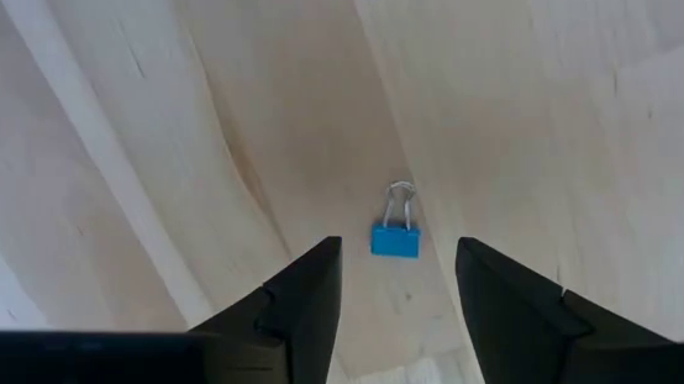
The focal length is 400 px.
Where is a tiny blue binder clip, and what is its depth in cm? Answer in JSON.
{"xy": [395, 238], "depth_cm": 13.5}
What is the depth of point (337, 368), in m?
0.152
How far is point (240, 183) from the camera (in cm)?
13.1
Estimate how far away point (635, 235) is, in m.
0.137
